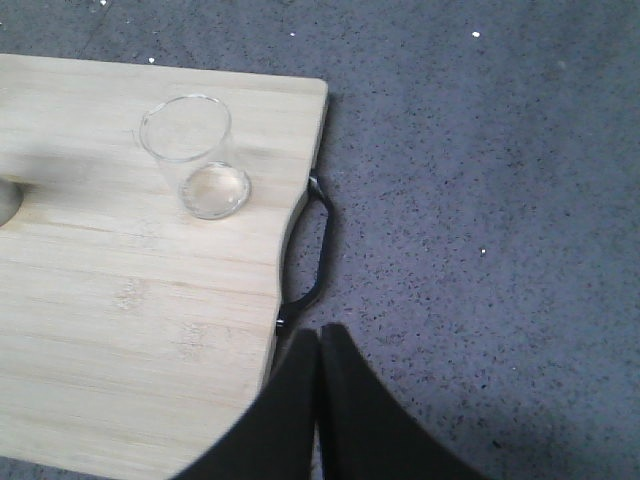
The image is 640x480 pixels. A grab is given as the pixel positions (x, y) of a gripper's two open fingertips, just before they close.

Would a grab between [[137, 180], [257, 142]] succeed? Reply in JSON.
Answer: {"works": true}

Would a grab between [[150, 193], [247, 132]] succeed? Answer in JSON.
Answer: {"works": true}

